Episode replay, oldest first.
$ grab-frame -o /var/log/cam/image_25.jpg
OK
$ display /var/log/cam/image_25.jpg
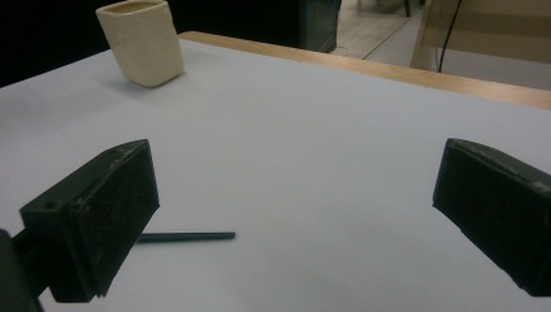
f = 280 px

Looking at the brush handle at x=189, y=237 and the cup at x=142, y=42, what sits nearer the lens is the brush handle.
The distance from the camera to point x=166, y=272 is 8.1 inches.
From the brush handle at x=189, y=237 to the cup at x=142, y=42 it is 11.9 inches.
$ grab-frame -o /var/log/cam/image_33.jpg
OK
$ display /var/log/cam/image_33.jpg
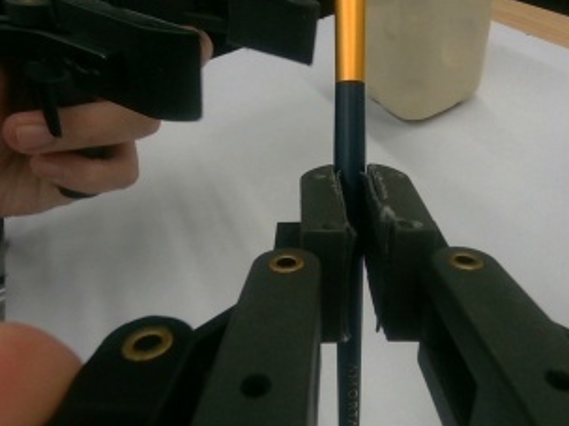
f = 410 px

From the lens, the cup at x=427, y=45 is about 10.6 inches away.
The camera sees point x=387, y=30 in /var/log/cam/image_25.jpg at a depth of 106.2 inches.
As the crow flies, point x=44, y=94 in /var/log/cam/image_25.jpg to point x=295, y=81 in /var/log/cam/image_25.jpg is 15.8 inches.
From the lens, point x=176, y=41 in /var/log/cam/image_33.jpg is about 3.7 inches away.
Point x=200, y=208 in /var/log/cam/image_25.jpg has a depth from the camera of 9.8 inches.
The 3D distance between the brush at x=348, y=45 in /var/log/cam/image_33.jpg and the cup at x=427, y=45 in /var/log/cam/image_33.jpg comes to 8.4 inches.
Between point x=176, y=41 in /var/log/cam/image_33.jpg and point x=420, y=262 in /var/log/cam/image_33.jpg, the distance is 2.8 inches.
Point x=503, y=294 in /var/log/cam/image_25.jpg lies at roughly 6.9 inches from the camera.
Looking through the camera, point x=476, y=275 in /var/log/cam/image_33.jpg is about 2.6 inches away.
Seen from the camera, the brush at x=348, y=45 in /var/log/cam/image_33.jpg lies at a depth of 3.4 inches.
